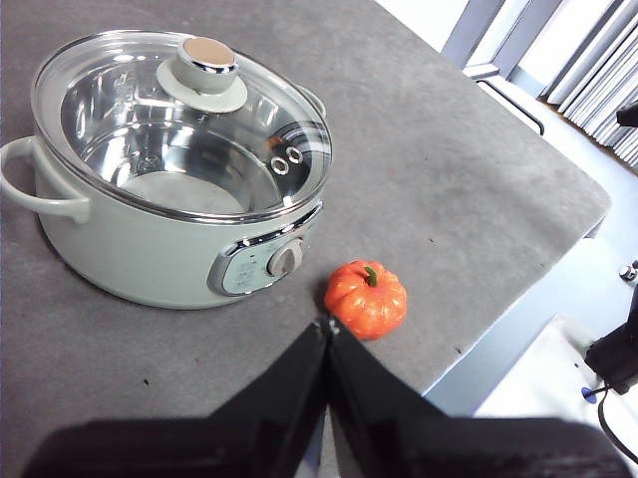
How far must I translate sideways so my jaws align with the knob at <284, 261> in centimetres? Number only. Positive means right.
-3.6
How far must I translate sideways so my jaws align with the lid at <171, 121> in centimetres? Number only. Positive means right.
-15.7
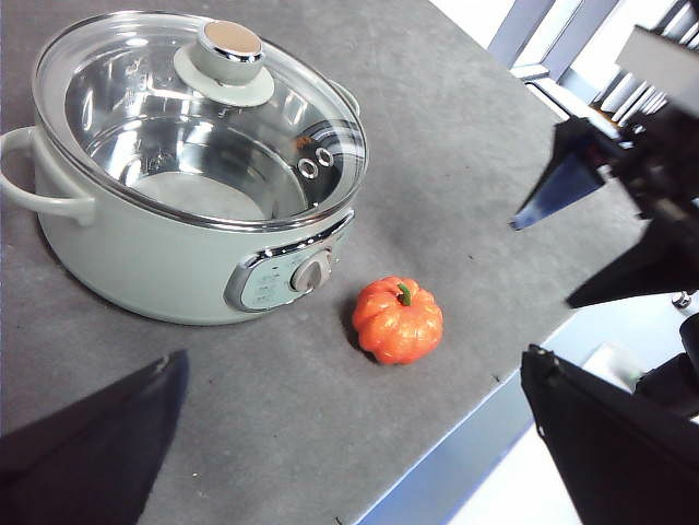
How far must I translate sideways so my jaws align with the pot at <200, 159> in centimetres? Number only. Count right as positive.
-15.6
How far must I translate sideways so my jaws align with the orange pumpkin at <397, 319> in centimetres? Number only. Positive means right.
+3.5
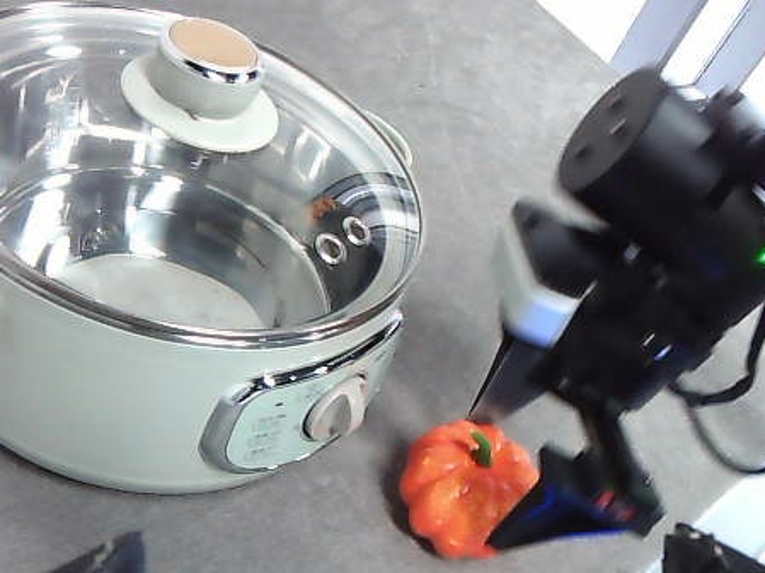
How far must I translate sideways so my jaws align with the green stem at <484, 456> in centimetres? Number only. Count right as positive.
+4.4
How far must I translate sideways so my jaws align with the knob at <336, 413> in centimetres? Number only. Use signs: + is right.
-3.5
